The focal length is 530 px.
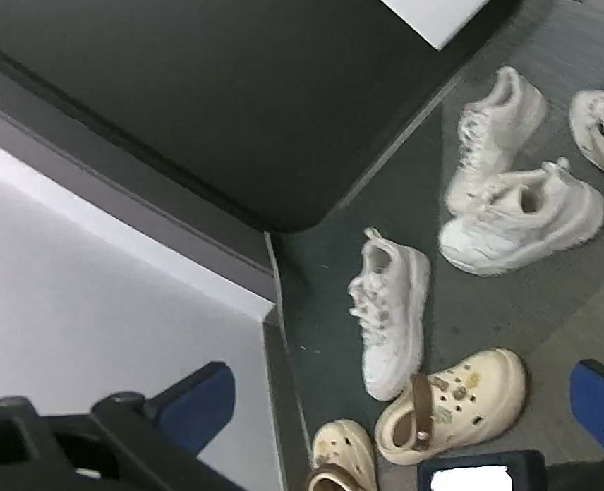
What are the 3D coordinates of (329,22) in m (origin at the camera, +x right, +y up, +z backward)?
(0.046, 0.471, -1.048)

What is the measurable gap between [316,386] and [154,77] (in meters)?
0.739

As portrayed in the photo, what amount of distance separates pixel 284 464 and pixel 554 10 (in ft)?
3.457

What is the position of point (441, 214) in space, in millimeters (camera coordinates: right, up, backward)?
(258, 59, -956)

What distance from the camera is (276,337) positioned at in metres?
1.187

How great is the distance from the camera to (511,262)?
72.7 cm

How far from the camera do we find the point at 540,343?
0.640 metres

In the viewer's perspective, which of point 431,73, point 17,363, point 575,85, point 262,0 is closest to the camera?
point 17,363

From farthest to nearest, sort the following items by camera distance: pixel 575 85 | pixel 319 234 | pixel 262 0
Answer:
1. pixel 319 234
2. pixel 262 0
3. pixel 575 85

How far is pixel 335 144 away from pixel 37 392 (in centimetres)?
83.8

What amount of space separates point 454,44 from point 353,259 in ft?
1.761

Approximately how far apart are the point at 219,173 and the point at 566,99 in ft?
2.569

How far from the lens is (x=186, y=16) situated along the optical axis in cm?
101.9

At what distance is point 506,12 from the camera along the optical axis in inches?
41.11

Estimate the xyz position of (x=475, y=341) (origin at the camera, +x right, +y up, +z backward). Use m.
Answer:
(0.254, -0.144, -0.739)

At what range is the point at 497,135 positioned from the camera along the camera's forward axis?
81.2 cm

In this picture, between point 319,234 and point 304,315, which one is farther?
point 319,234

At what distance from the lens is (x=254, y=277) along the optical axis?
1166 mm

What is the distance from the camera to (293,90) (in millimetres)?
1133

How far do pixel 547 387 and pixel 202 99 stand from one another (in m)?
0.904

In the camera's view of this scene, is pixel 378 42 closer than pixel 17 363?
No

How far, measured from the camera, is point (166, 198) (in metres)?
1.114
